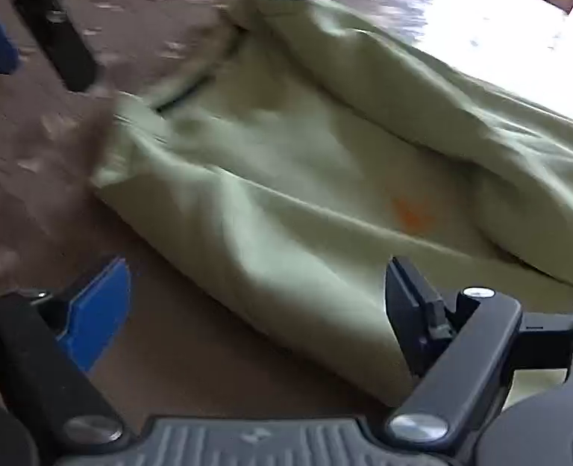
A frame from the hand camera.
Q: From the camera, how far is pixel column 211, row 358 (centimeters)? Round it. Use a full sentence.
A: The camera sees pixel column 211, row 358 at a depth of 21 centimeters.
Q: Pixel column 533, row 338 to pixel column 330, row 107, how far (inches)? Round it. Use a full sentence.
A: Measured in 3D, the distance from pixel column 533, row 338 to pixel column 330, row 107 is 11 inches.
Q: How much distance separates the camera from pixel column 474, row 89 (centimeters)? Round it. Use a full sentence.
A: The estimated depth of pixel column 474, row 89 from the camera is 39 centimeters.
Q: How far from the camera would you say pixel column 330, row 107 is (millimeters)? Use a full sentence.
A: In camera coordinates, pixel column 330, row 107 has a depth of 347 millimeters.
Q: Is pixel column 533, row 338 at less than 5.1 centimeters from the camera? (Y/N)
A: N
